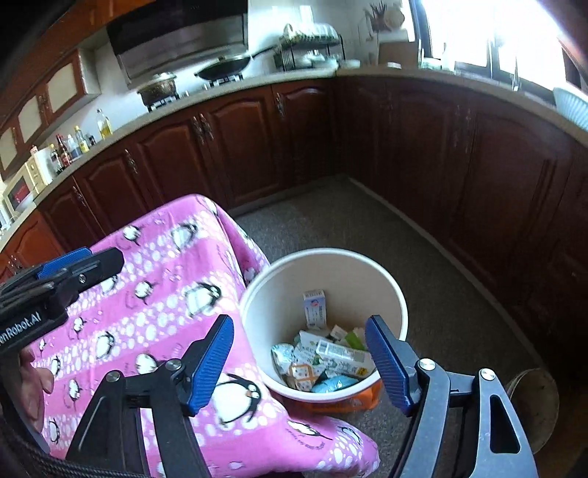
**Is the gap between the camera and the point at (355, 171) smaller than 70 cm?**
Nope

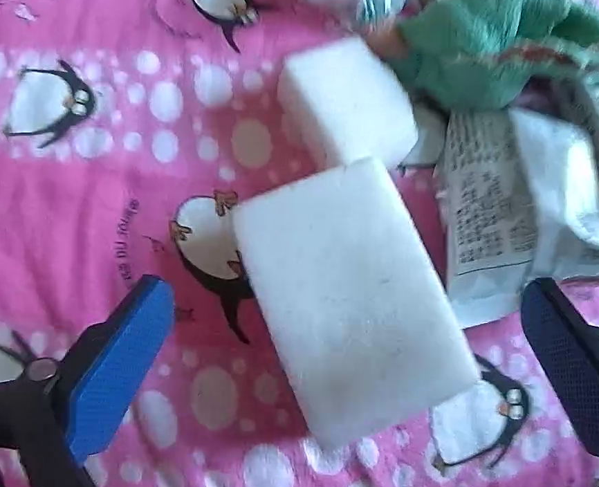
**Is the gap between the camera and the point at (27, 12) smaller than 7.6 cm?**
Nope

